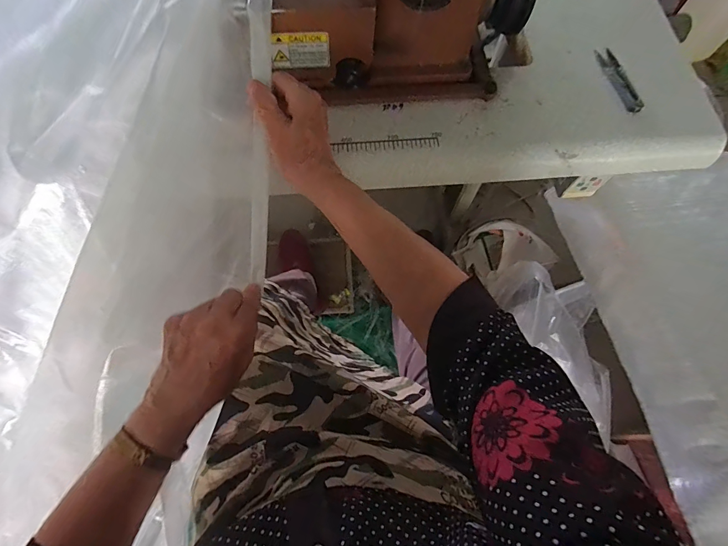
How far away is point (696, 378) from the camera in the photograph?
530mm

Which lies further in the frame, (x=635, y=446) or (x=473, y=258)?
(x=473, y=258)

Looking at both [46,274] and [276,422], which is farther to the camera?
[276,422]

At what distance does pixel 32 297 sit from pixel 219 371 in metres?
0.286

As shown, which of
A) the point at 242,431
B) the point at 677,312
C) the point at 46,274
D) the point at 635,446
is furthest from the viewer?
the point at 635,446

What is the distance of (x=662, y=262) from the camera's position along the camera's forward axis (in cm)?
60.0

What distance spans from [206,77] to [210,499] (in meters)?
0.461

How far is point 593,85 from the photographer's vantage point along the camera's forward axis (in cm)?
45.0

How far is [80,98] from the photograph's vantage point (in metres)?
0.350

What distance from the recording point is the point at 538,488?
0.189 m

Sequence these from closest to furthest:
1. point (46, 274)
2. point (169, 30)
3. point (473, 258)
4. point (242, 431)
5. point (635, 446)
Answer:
1. point (169, 30)
2. point (46, 274)
3. point (242, 431)
4. point (635, 446)
5. point (473, 258)

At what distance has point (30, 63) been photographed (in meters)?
0.330

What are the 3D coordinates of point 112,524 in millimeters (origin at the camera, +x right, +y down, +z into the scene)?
(-203, 203, 300)

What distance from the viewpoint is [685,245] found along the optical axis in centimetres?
61.7

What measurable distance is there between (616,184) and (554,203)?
10.3 cm

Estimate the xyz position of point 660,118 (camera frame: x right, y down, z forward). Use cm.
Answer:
(34.2, -17.8, 42.9)

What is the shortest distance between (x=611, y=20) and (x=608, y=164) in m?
0.212

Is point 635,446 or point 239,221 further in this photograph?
point 635,446

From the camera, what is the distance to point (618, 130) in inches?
16.69

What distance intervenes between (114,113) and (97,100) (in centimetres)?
1.6

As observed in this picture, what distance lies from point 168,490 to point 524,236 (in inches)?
36.95

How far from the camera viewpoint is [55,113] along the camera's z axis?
13.59 inches

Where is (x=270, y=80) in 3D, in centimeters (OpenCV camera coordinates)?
(-8.9, -18.3, 35.3)
